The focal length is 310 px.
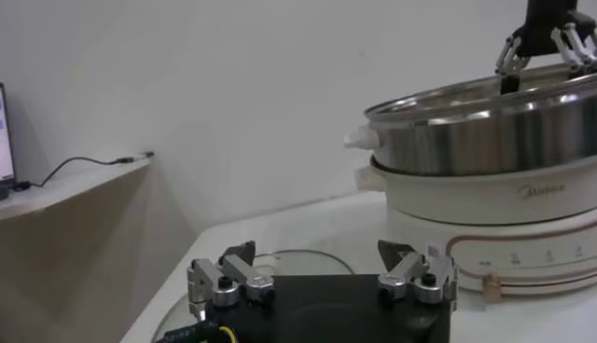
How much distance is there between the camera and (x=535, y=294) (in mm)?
326

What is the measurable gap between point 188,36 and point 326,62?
0.320m

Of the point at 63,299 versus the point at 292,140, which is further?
the point at 63,299

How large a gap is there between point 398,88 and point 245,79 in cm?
35.5

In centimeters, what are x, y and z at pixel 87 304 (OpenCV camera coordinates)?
(-61.8, 37.4, 87.4)

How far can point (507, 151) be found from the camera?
27.6 cm

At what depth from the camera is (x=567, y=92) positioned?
25.5 cm

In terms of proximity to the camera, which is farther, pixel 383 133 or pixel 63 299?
pixel 63 299

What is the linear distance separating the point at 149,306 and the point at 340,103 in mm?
555

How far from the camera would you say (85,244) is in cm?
82.8

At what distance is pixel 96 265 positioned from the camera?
2.763 ft

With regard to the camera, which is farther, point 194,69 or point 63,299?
point 63,299

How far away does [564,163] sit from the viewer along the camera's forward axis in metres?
0.266

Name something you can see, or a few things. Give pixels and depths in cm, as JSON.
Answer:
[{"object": "steamer", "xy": [485, 140], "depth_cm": 28.2}, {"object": "cover", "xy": [298, 263], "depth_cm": 51.3}]

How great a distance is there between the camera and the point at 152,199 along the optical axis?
79.1 cm

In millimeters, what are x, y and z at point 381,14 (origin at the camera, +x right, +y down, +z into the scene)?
(175, -352, 670)

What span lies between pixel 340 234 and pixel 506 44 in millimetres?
398

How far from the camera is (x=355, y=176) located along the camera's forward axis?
0.449 meters
